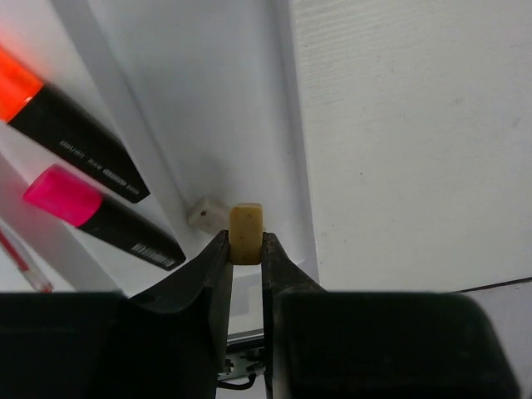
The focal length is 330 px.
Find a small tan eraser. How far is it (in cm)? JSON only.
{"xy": [244, 215], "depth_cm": 13.6}
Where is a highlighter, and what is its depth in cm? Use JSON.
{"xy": [58, 191], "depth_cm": 17.9}
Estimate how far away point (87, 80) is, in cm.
15.6
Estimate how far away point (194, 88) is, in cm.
16.5
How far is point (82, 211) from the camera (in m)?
0.188
